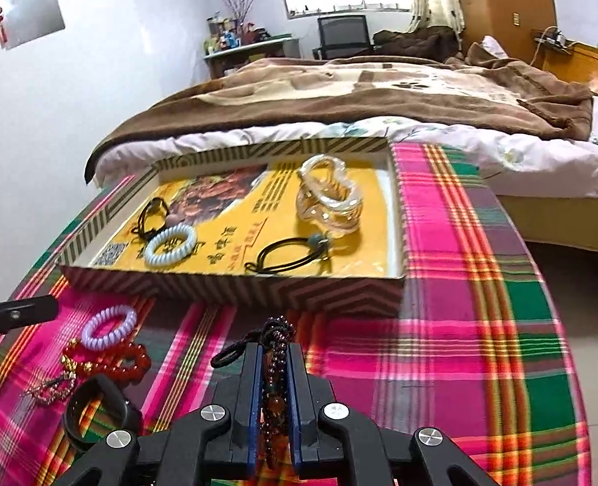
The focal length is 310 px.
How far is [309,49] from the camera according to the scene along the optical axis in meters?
2.40

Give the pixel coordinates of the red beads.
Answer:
(109, 360)

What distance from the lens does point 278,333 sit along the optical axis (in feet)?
0.42

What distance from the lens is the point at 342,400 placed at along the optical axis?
0.15 meters

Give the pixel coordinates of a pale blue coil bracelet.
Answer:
[171,246]

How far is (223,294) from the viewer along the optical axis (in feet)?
0.67

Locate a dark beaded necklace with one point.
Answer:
[275,390]

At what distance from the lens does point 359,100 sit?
79.8cm

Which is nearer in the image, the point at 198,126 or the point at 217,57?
the point at 198,126

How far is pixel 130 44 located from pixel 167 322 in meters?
2.10

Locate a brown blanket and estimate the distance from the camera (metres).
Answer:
[372, 92], 0.852 metres

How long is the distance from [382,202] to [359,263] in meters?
0.09

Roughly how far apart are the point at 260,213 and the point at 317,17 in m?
2.81

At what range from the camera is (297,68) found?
126.8 centimetres

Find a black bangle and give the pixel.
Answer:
(97, 410)

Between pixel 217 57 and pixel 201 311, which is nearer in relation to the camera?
pixel 201 311

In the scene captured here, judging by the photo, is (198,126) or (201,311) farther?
(198,126)

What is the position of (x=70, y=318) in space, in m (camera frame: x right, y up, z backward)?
(-0.218, -0.067, -0.225)

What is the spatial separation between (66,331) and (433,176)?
414mm

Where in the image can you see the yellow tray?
(233, 290)

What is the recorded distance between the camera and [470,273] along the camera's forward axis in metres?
0.20

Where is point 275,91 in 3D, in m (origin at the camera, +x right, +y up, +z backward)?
(-0.069, 0.535, -0.975)

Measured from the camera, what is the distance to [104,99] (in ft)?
4.46
